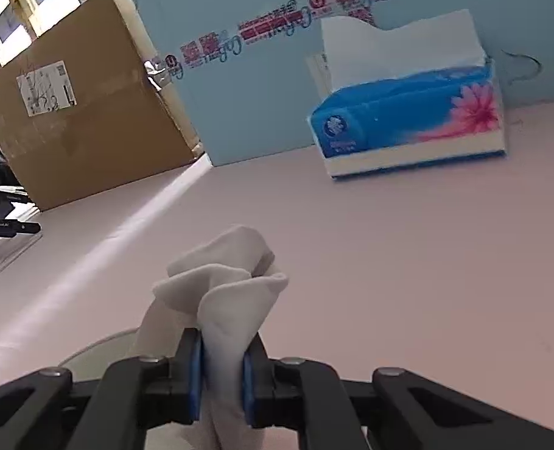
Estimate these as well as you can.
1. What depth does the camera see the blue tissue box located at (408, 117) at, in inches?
Estimated at 12.8 inches.
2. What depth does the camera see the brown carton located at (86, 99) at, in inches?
Estimated at 24.6 inches.
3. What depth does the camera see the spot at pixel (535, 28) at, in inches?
Estimated at 12.8 inches.
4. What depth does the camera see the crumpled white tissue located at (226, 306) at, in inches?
Estimated at 4.9 inches.
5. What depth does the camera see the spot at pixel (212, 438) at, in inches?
Estimated at 4.6 inches.
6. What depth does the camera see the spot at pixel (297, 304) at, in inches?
Estimated at 10.4 inches.
